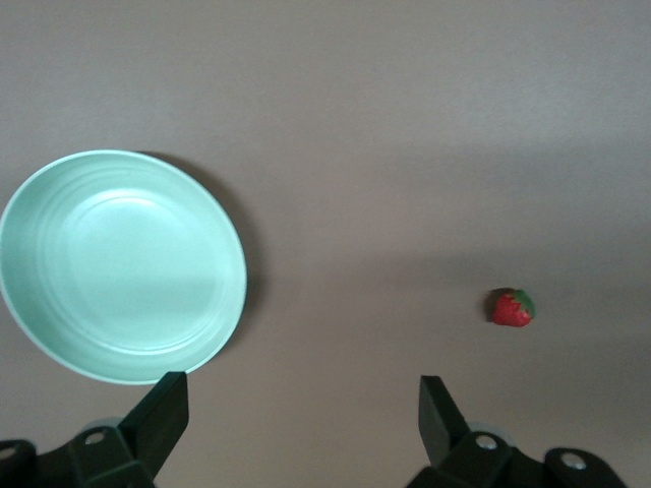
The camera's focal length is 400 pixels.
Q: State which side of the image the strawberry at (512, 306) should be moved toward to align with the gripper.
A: left
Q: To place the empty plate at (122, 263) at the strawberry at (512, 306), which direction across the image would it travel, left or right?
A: right
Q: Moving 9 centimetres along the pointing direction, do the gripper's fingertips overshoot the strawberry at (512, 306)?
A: no
